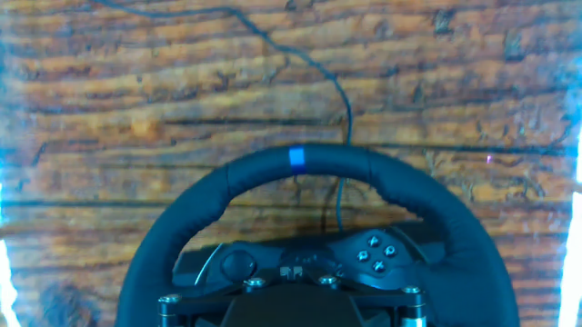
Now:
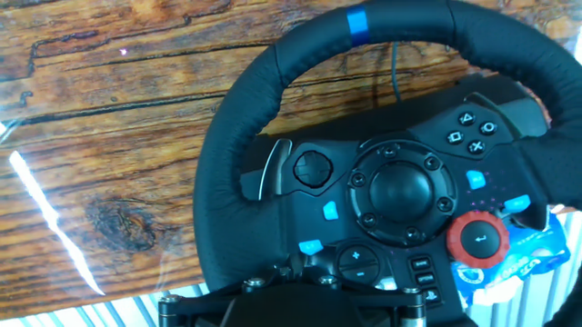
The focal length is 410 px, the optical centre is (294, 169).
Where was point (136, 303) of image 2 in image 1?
out of view
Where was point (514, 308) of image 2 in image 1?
out of view
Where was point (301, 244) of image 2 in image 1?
hidden
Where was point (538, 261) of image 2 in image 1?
out of view
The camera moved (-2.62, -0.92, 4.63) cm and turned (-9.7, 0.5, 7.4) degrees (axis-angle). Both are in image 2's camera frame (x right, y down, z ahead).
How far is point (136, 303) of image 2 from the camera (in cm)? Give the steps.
Match in image 1: out of view, so can't triangulate
Estimated depth ≈ 54.0 cm
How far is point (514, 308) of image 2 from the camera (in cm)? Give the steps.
Match in image 1: out of view, so can't triangulate
Estimated depth ≈ 59.8 cm
